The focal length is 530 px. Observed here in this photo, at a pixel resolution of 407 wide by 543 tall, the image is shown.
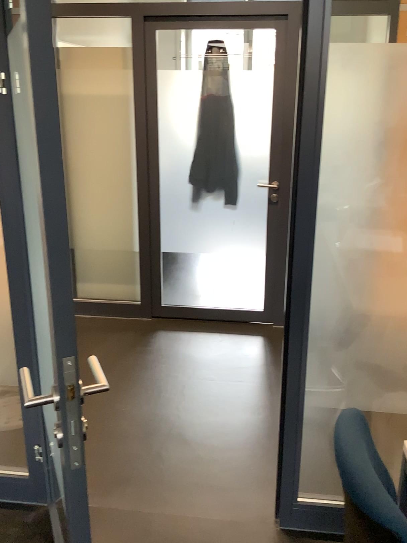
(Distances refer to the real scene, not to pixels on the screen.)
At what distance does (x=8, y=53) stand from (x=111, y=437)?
1.76 meters

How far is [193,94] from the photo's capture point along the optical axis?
11.4 feet

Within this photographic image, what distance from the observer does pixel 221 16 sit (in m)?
3.22

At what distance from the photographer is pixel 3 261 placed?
1.94m

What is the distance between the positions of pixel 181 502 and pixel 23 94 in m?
1.66

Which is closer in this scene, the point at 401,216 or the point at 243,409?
the point at 401,216

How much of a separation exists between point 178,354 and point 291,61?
1990mm

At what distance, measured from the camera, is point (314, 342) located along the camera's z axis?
6.21 ft

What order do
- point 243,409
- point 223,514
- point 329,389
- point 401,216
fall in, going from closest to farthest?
point 401,216 → point 329,389 → point 223,514 → point 243,409

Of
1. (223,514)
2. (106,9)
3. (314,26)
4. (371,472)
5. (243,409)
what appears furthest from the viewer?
(106,9)

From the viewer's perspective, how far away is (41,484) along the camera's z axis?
2177 mm

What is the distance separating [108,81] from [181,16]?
65cm

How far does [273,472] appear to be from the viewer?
2.32 meters

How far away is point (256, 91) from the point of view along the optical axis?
11.1ft

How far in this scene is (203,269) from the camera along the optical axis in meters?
3.82

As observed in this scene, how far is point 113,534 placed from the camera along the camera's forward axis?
2.03 meters

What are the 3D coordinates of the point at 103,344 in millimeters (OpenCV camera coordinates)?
(-668, 488, 3594)

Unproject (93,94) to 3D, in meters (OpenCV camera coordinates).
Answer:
(-0.75, -1.21, 3.60)

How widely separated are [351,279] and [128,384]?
168 cm

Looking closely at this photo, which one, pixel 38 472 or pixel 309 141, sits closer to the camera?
pixel 309 141

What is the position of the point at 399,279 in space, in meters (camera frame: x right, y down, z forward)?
(0.65, 0.03, 1.77)

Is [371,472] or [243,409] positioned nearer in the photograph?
[371,472]

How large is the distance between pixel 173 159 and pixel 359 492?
9.68 ft
